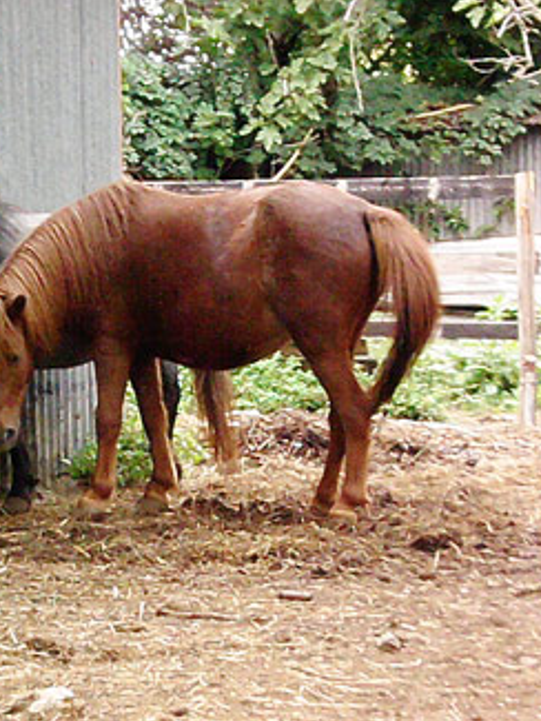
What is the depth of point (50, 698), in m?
3.283
